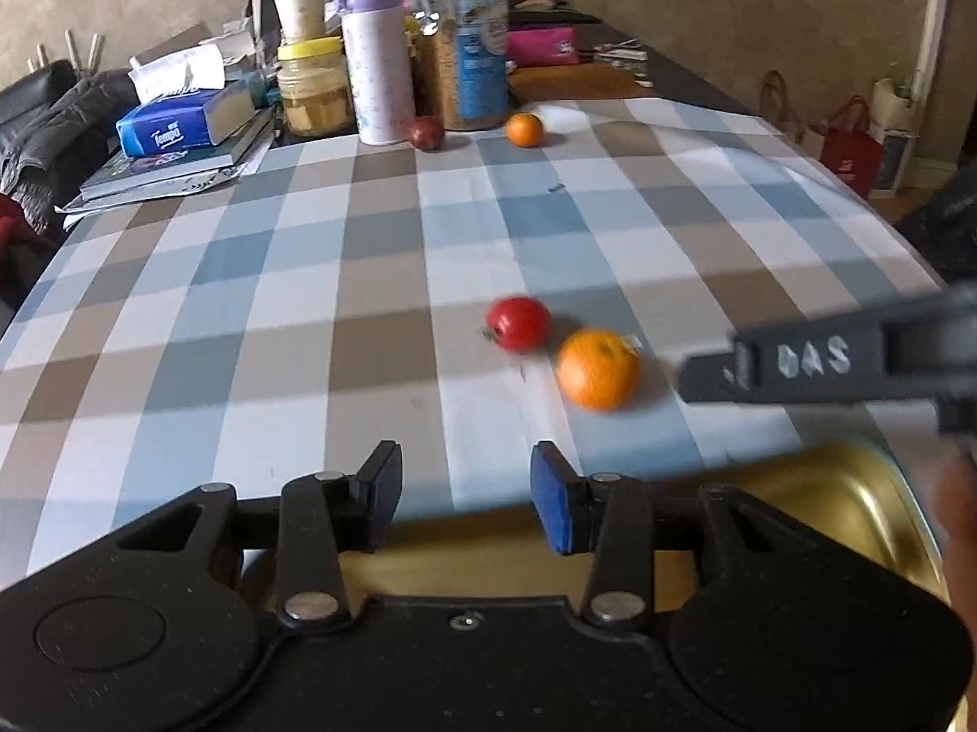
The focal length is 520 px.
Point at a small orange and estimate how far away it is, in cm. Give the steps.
Pixel: (596, 363)
Opposite edges: (556, 365), (639, 374)
Apparent span = √((639 - 556)² + (374 - 365)²) = 83 px
Real span ≈ 4.2 cm
Depth = focal length · real span / apparent span = 520 · 4.2 / 83 = 26.3 cm
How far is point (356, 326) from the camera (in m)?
0.32
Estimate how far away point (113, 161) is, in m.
0.56
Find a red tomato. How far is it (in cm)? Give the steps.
Pixel: (515, 322)
Opposite edges: (486, 324), (549, 324)
Apparent span = 549 - 486 = 63 px
Real span ≈ 3.5 cm
Depth = focal length · real span / apparent span = 520 · 3.5 / 63 = 28.9 cm
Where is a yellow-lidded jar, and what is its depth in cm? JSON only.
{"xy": [314, 83], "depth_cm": 51.5}
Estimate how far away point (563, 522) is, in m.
0.10
